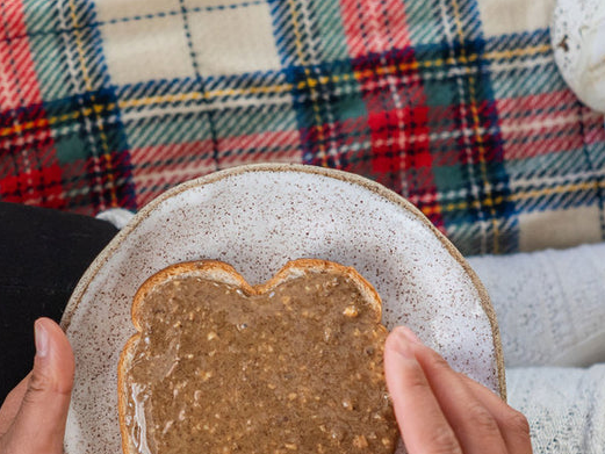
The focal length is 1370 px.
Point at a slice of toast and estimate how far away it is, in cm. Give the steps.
Location: (254, 382)
Edges: (117, 382), (384, 382)
Size in the image = 384 − 117 = 267 px
True size ≈ 11.7 cm
Depth = focal length × true size ÷ size in the image = 1370 × 11.7 ÷ 267 = 60.0 cm
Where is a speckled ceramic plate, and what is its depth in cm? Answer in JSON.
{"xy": [258, 245], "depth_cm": 61.5}
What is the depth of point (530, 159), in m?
0.788
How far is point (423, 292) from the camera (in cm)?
60.5
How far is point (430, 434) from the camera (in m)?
0.530
